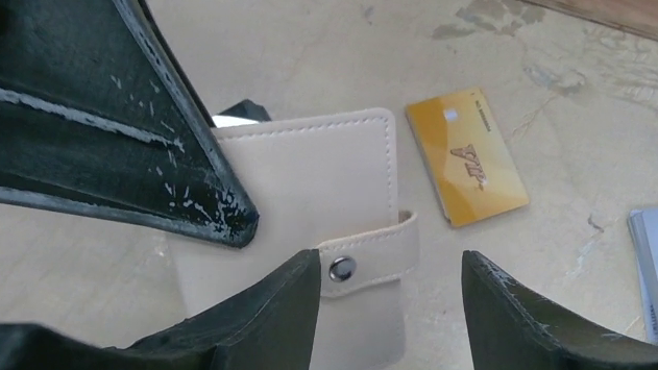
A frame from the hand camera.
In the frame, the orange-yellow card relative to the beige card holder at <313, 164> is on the right.
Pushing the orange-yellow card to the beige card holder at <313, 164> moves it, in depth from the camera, closer
